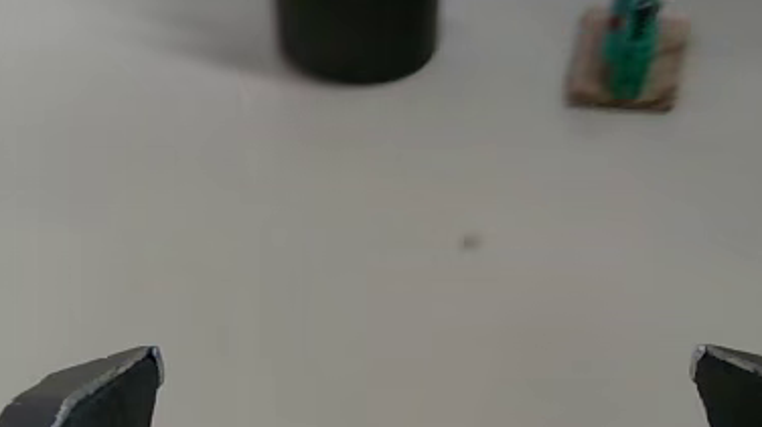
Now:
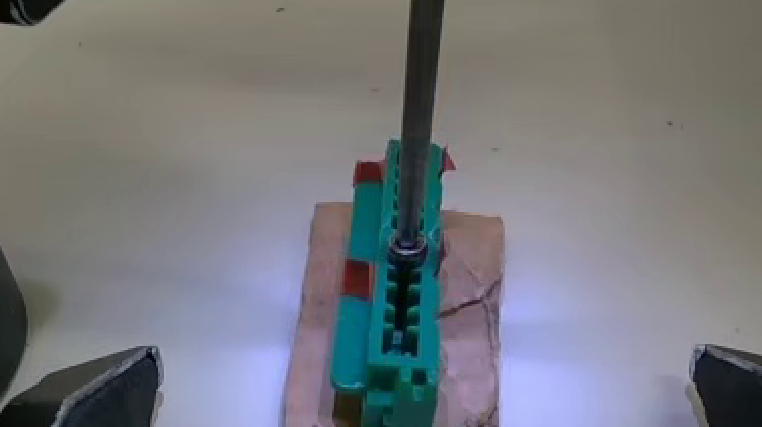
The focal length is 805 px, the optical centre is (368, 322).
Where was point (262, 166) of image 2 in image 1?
[538, 6]
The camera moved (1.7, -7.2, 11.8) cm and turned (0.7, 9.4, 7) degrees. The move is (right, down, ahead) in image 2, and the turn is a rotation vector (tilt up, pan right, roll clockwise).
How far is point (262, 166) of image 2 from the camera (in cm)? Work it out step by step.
In image 1: (538, 6)
Lens distortion: small
Without the rotation = (538, 6) rotated by (-0.7, -9.4, -7) degrees = (365, 13)
Shift in y = 13 - 166 = -153 px
Pixels from centre = 13 - 322 = -309 px
Depth = (focal length * move down - pixels from centre * move ahead) / shift = (805 * (-7.2) - (-309) * 11.8) / (-153) = (-5796 - (-3646.2)) / (-153) = -2149.8 / (-153) = 14.1 cm
